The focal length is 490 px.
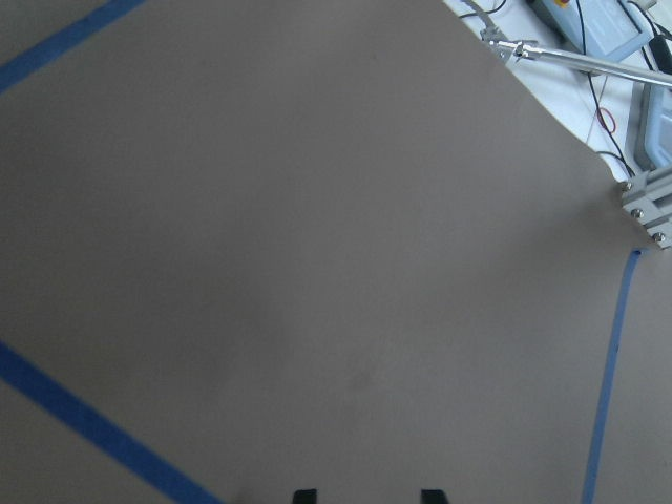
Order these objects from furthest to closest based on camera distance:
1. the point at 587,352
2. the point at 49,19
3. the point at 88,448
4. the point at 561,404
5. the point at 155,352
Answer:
the point at 587,352 > the point at 561,404 > the point at 49,19 > the point at 155,352 > the point at 88,448

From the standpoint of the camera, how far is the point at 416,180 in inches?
12.93

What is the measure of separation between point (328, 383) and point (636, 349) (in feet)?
0.91

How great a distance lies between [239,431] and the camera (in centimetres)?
22.0

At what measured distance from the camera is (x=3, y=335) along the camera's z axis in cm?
18.9

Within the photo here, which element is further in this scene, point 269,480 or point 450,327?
point 450,327

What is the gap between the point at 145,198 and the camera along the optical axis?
0.769 ft

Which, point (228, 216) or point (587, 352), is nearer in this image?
point (228, 216)

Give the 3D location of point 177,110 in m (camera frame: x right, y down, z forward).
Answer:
(-0.084, -0.076, 0.259)

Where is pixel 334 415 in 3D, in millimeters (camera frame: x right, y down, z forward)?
(-1, 80, 244)

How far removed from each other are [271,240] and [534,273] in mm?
204

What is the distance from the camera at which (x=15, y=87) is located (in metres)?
0.22

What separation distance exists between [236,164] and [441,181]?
0.15 metres

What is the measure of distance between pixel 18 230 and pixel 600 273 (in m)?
0.40

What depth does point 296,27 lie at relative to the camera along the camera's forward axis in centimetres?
32.1

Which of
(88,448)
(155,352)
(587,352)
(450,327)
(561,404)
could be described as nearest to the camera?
(88,448)

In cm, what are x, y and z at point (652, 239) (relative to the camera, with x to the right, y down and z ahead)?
(29.3, -1.4, 45.2)

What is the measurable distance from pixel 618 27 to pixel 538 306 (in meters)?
0.61

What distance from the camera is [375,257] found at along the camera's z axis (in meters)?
0.29

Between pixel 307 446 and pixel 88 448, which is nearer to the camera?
pixel 88 448

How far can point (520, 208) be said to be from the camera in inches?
14.65

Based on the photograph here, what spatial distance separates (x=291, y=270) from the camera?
0.26m

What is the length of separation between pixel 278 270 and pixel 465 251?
0.14 metres
